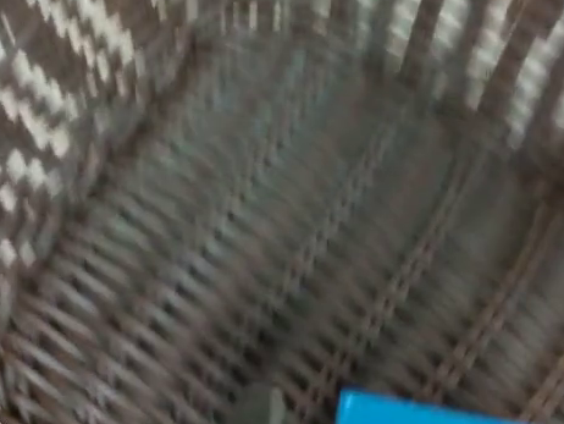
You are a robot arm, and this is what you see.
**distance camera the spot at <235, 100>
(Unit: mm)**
Approximately 205 mm.

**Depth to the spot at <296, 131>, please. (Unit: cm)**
It's roughly 20.3 cm from the lens.

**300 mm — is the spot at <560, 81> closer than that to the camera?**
Yes

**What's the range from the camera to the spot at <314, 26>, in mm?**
That's 203 mm.

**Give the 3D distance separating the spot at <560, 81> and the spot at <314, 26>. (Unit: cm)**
Approximately 6.5 cm.

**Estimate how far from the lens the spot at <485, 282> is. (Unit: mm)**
Its depth is about 195 mm.

